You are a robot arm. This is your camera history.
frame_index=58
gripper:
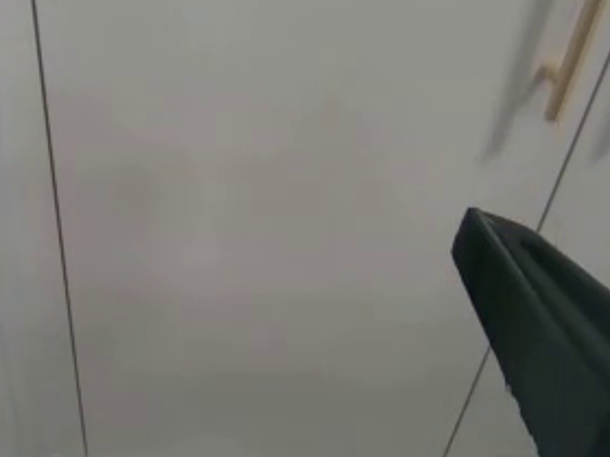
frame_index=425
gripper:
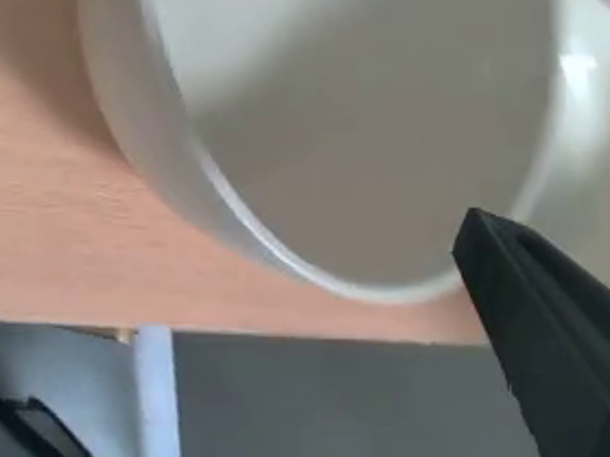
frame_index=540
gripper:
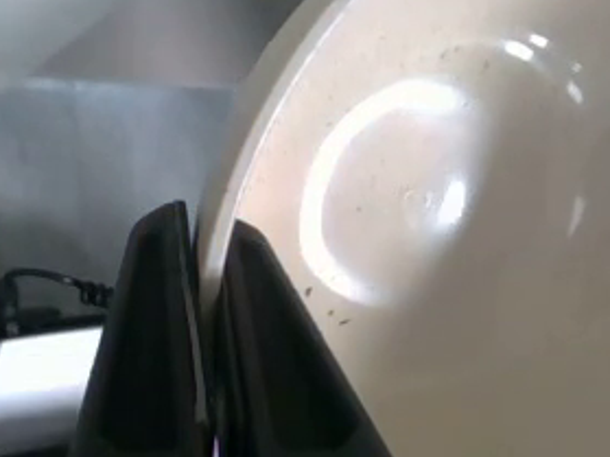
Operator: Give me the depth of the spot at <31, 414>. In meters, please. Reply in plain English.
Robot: Estimated at 0.544 metres.
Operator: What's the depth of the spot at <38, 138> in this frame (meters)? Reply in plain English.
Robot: Around 0.760 metres.
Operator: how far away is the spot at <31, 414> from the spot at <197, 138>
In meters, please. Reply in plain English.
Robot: Estimated: 0.455 metres.
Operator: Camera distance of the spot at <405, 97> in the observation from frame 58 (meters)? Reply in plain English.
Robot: Somewhere near 0.523 metres.
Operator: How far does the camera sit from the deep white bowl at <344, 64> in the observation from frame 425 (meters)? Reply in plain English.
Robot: Looks like 0.224 metres.
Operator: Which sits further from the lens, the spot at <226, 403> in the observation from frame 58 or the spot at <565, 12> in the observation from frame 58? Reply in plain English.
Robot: The spot at <226, 403> in the observation from frame 58, by depth.
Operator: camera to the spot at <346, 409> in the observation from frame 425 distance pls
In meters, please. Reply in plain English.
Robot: Roughly 0.772 metres.
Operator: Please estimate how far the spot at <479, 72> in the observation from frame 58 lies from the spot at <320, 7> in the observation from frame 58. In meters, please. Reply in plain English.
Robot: 0.123 metres or so.
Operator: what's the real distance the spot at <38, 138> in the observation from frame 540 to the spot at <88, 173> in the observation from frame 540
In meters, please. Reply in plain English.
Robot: Around 0.074 metres.
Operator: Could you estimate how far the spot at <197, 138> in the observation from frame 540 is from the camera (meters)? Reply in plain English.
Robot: The spot at <197, 138> in the observation from frame 540 sits about 0.903 metres away.
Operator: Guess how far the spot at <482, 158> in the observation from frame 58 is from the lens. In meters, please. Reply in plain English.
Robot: 0.564 metres or so.
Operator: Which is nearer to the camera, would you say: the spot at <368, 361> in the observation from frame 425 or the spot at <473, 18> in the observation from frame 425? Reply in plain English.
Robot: The spot at <473, 18> in the observation from frame 425 is closest.
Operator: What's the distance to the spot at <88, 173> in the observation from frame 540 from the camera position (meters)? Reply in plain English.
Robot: That's 0.805 metres.
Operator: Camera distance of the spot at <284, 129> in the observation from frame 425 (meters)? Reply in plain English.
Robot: 0.216 metres or so.
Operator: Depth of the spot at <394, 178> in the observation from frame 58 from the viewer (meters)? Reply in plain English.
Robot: Approximately 0.562 metres.
